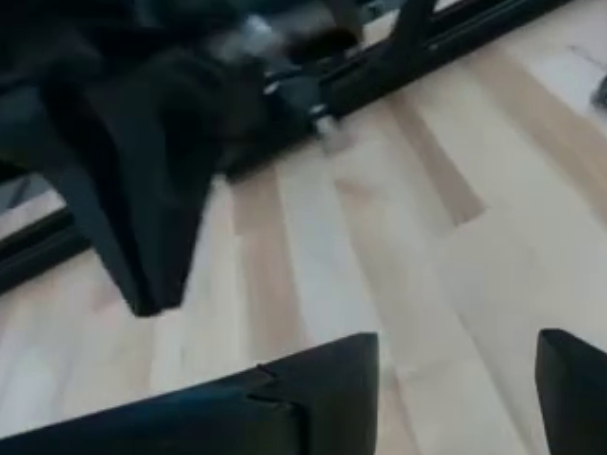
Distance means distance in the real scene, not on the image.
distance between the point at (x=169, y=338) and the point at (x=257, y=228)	11 centimeters.
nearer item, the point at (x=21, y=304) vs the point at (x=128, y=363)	The point at (x=128, y=363).
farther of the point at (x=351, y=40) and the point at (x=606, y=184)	The point at (x=606, y=184).
